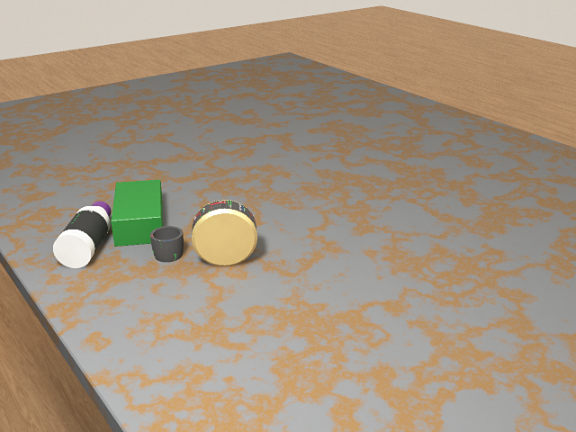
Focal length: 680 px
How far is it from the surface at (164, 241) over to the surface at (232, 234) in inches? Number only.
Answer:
3.7
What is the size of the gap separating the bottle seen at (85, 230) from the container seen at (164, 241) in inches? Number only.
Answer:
2.7
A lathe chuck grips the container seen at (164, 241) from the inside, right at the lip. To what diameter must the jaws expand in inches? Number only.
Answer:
1.4
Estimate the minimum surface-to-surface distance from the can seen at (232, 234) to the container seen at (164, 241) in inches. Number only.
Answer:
0.6
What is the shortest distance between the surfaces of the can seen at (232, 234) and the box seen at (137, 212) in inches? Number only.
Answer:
2.5
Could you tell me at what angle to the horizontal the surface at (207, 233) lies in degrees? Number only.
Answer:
90
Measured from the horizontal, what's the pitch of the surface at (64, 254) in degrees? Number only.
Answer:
90
